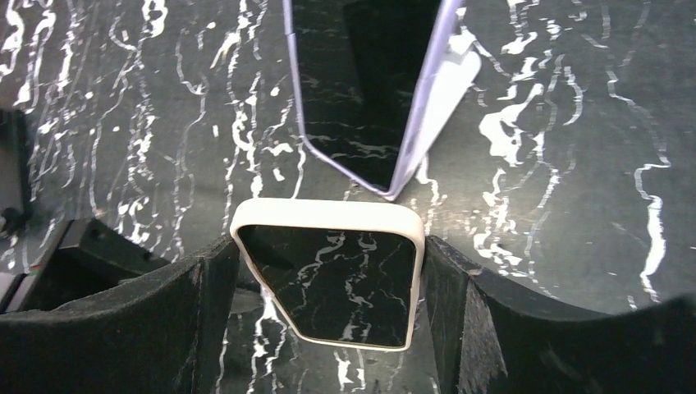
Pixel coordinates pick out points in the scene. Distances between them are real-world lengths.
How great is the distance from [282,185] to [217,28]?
0.154 metres

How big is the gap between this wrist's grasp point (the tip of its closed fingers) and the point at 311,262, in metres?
0.011

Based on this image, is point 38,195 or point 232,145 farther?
point 38,195

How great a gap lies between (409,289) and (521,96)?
16.7cm

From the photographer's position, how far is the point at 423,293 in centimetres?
24.0

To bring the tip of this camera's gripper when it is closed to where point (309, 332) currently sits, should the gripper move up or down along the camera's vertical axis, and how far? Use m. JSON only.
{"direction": "down", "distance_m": 0.059}

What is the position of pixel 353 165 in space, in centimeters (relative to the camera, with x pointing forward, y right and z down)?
(22.9, 0.3, -2.3)

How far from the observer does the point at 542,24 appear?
0.244m

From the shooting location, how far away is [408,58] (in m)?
0.139

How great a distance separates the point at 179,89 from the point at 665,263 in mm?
376

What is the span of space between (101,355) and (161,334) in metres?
0.021

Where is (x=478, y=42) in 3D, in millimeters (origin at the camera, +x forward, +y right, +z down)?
(253, 92, -113)

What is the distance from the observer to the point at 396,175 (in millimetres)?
205

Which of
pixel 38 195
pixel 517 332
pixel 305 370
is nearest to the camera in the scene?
pixel 517 332

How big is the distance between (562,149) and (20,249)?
46.4cm

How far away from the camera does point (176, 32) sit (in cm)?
31.5

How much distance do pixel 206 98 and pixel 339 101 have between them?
164 millimetres

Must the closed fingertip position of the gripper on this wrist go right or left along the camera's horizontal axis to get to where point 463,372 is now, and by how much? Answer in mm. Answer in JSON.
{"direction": "right", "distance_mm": 39}

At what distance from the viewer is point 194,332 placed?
10.0 cm

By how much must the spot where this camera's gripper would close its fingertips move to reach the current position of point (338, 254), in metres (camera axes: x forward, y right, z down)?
(-0.009, 0.004, 0.004)

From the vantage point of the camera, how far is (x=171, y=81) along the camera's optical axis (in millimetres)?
310

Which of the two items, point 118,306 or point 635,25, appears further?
point 635,25

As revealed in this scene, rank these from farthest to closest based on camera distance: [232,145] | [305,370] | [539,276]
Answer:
[232,145] > [305,370] > [539,276]

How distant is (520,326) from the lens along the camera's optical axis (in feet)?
0.211

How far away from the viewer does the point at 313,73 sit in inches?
7.21

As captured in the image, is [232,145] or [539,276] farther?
[232,145]

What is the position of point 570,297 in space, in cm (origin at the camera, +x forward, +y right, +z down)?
(22.2, 14.0, 6.1)
